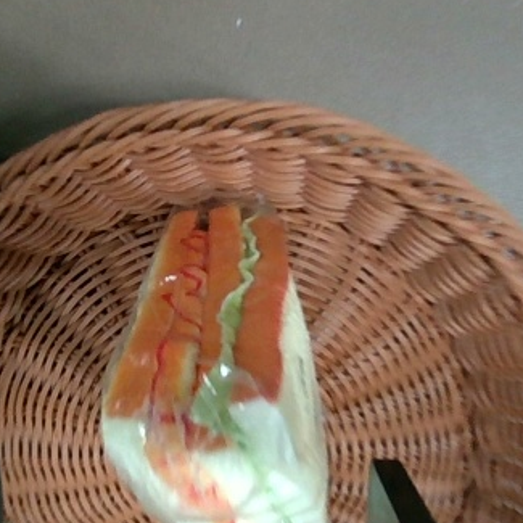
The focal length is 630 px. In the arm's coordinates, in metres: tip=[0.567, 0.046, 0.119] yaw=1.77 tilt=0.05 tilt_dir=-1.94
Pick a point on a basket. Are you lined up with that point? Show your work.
Basket: pixel (441, 295)
Going straight down, the gripper lands at: (189, 470)
Offset right in the image ≈ 0.092 m
Offset up in the image ≈ 0.028 m
Image right, in the arm's axes = (cos(yaw), sin(yaw)) = (cos(1.77), sin(1.77)) = (-0.198, 0.980)
Image up, in the arm's axes = (-sin(yaw), cos(yaw)) = (-0.980, -0.198)
Move = offset right × image right + offset up × image up = 0.092 × (-0.198, 0.980) + 0.028 × (-0.980, -0.198) = (-0.046, 0.085) m
Target = tip + move = (0.567, 0.046) + (-0.046, 0.085) = (0.521, 0.131) m
Length of the move = √((-0.046)² + 0.085²) = 0.097 m
Lined up (within 0.02 m)? 0.097 ≥ 0.02, so no
